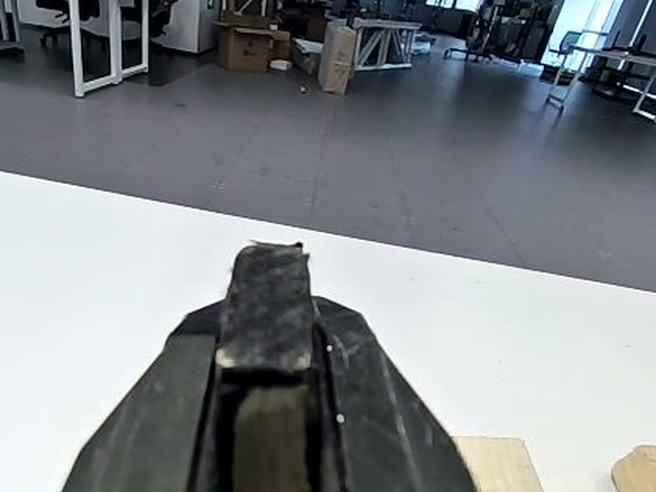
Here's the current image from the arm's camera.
Operator: Need depth of pixel x=147, y=238 from the camera. Reply in plain English.
Robot: About 35.3 cm from the camera.
Operator: Which is farther away in this picture, pixel x=44, y=332 or pixel x=599, y=337? Reply in plain English.
Robot: That would be pixel x=599, y=337.
Operator: Which sits in front relative to the camera, pixel x=620, y=396 or pixel x=206, y=363? Reply in plain English.
Robot: Pixel x=206, y=363, by the look of it.
Operator: Looking at this photo, what's the depth of pixel x=430, y=270? Reply in plain English.
Robot: It's about 39.1 cm away.
Operator: Report the point-to-point distance between pixel x=147, y=238 and pixel x=430, y=270. Reply in plain English.
Robot: Approximately 22.6 cm.
